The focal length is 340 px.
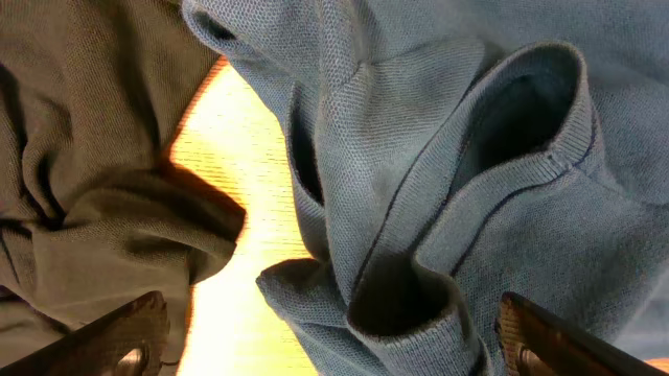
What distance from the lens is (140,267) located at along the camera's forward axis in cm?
15.4

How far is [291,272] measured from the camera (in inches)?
5.03

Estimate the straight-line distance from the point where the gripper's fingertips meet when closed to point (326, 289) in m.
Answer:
0.028

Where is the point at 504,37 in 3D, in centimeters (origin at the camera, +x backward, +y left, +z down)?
(-14.7, -7.4, -6.7)

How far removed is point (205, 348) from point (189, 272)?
0.273 ft

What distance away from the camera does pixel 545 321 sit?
7.5 cm

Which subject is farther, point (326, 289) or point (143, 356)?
point (326, 289)

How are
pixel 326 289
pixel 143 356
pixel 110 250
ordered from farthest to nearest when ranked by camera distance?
pixel 110 250 → pixel 326 289 → pixel 143 356

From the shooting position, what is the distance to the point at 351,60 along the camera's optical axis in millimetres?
93

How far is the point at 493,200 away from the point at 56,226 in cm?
20.0

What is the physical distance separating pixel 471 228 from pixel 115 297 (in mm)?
176

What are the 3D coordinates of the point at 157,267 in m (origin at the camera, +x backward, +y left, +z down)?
(-0.158, 0.083, 0.037)

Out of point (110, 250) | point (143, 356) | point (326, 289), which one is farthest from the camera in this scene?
point (110, 250)

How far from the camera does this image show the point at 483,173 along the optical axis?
0.139 metres

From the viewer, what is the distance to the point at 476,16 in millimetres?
143

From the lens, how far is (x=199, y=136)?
0.558 ft

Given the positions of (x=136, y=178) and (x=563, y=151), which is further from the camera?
(x=136, y=178)

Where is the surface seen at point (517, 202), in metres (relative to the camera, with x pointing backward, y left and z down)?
(-0.148, -0.080, 0.006)

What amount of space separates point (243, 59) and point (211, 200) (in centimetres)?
8.1

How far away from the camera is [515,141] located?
0.494 feet

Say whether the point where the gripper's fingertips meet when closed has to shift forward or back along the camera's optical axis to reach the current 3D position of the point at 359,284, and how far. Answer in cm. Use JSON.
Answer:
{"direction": "forward", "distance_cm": 2.7}

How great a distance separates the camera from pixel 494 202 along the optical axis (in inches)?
5.79

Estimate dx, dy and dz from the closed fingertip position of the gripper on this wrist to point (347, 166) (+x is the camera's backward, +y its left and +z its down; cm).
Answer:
(-0.6, -0.5, -4.0)

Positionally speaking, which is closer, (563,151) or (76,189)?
(563,151)

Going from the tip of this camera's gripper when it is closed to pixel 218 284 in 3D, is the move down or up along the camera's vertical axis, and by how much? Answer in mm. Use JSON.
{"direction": "down", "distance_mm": 25}
